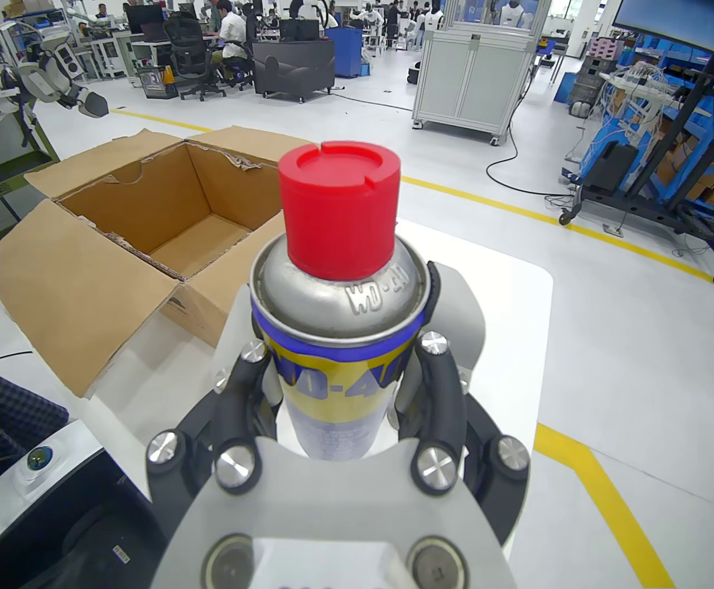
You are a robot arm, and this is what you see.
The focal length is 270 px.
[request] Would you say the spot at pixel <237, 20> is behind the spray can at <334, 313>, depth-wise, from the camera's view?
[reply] Yes
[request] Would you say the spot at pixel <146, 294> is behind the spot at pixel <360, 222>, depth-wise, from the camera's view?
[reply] Yes
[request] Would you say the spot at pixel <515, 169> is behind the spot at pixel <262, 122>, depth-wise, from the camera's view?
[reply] No
